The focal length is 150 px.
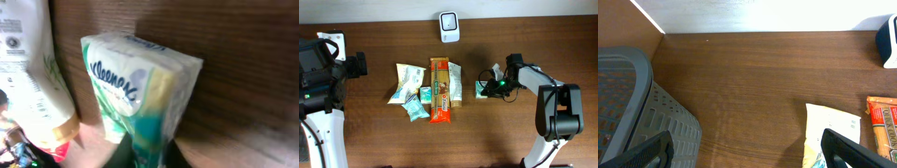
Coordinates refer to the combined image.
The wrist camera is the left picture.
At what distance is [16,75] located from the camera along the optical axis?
118 millimetres

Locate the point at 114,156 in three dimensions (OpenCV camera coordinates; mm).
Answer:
(-14, 30, 63)

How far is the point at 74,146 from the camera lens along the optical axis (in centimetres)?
24.4

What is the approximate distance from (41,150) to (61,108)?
1.402 ft

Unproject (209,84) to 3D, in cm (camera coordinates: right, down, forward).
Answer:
(2.9, 0.1, 7.2)

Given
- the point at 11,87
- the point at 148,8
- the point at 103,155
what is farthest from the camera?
the point at 103,155

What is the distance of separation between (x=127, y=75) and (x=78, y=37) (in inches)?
3.51

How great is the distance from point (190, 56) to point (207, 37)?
11 mm

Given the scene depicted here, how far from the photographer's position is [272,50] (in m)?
0.054

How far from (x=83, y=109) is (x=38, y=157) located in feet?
1.334

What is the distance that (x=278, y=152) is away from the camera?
0.209ft

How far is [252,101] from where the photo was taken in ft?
0.207

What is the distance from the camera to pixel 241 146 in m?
0.073

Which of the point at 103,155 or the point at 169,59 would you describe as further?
the point at 103,155

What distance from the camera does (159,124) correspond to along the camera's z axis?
6.3 centimetres

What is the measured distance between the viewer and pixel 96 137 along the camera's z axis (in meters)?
0.176

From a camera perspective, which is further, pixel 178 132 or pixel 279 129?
pixel 178 132
